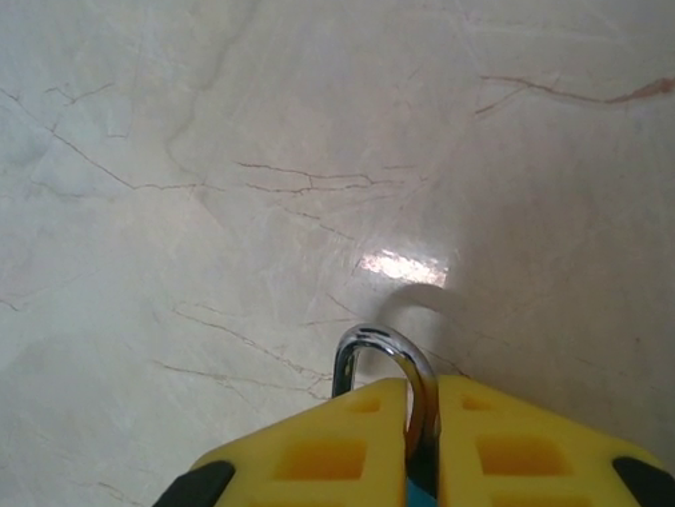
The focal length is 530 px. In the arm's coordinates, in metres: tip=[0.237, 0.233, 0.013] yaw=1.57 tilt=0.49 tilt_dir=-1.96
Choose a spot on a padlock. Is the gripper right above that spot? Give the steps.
Padlock: pixel (388, 354)
Spot straight below the gripper: (434, 386)
Offset right in the image ≈ -0.006 m
Offset up in the image ≈ 0.009 m
Image right, in the arm's axes = (cos(yaw), sin(yaw)) = (cos(1.57), sin(1.57)) = (0.001, 1.000)
Image up, in the arm's axes = (-sin(yaw), cos(yaw)) = (-1.000, 0.001)
Move = offset right × image right + offset up × image up = -0.006 × (0.001, 1.000) + 0.009 × (-1.000, 0.001) = (-0.009, -0.006) m
Goal = tip + move = (0.237, 0.233) + (-0.009, -0.006) = (0.228, 0.227) m
Length of the move = √((-0.009)² + (-0.006)²) = 0.011 m
Lined up (within 0.02 m)? 0.011 < 0.02, so yes
